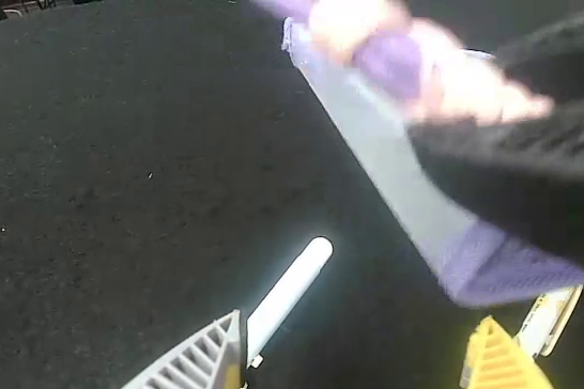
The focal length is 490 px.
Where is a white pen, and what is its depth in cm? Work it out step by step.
Location: (286, 292)
Opposite edges: (270, 291), (294, 307)
Size in pixels = sqrt((294 - 270)^2 + (307 - 291)^2) = 29 px
Real size: about 1.4 cm
Depth = focal length * real size / size in pixels = 490 * 1.4 / 29 = 23.7 cm
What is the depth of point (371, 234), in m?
0.25
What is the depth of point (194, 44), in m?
0.37
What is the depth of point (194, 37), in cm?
37.6
